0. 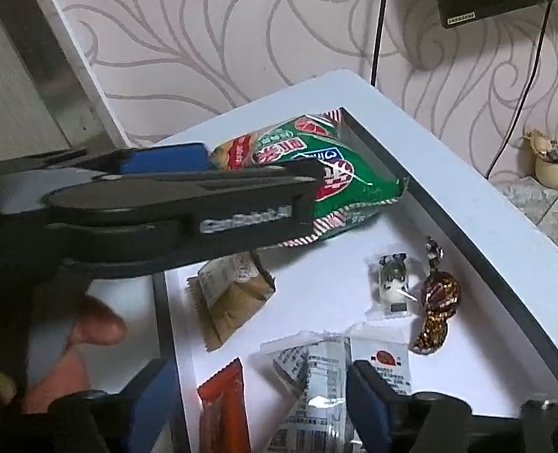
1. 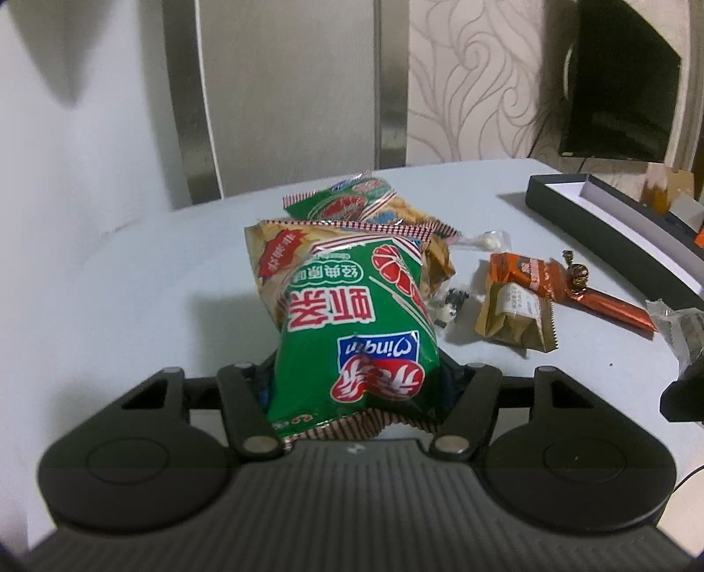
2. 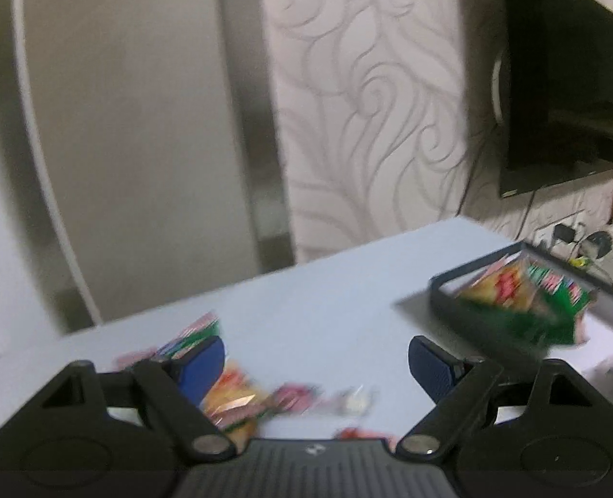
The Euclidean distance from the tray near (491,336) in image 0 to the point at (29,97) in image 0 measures 0.557m.
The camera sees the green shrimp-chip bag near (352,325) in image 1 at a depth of 0.117m.
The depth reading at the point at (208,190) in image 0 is 0.157m.
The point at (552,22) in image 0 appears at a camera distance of 0.693m.
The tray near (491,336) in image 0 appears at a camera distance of 0.243m.
